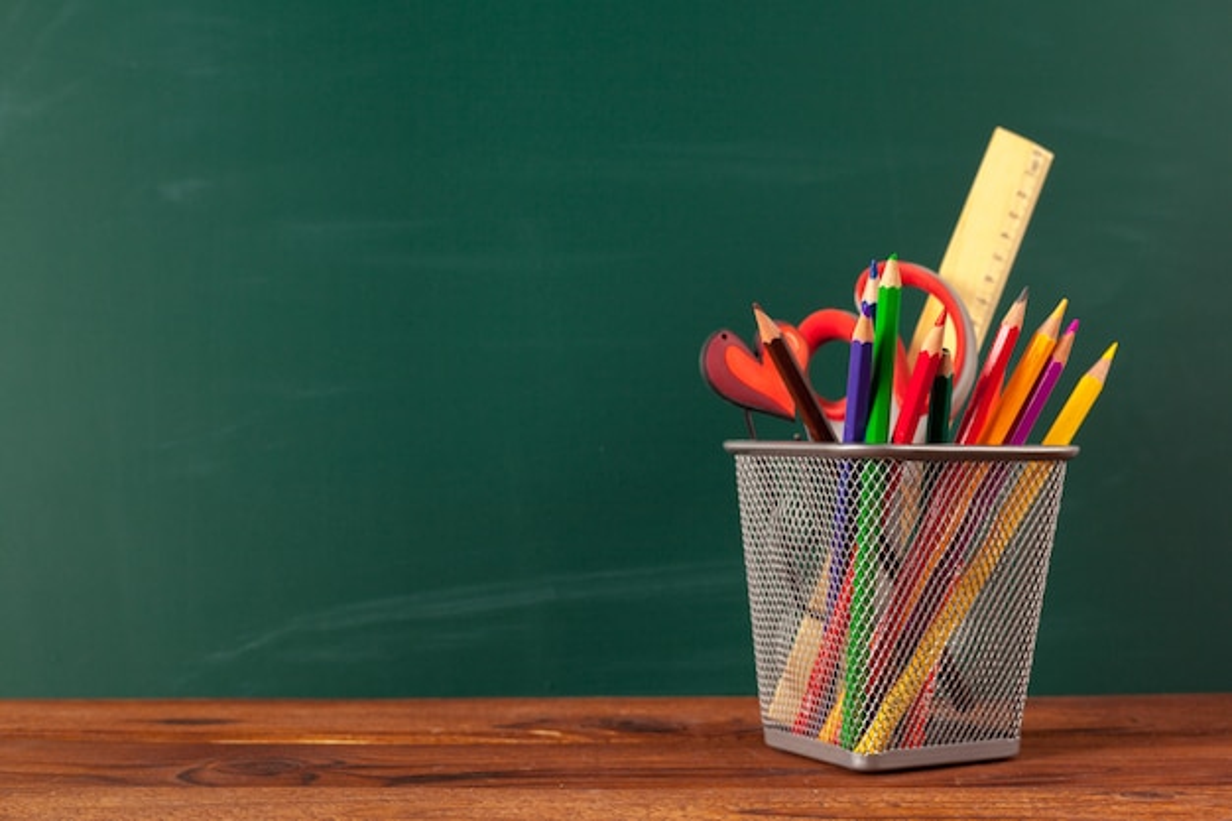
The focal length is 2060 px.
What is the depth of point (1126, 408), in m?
0.826
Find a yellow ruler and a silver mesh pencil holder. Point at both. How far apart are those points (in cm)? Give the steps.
Yellow ruler: at (988, 233), depth ≈ 68.5 cm
Silver mesh pencil holder: at (894, 595), depth ≈ 63.1 cm
Difference across the image ≈ 12.2 cm
Depth difference = 68.5 − 63.1 = 5.4 cm
Distance = √(difference across the image² + depth difference²) = √(12.2² + 5.4²) = 13.3 cm
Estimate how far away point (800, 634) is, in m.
0.651
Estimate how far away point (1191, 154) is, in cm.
83.2
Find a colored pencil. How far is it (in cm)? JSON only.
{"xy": [884, 353], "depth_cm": 63.4}
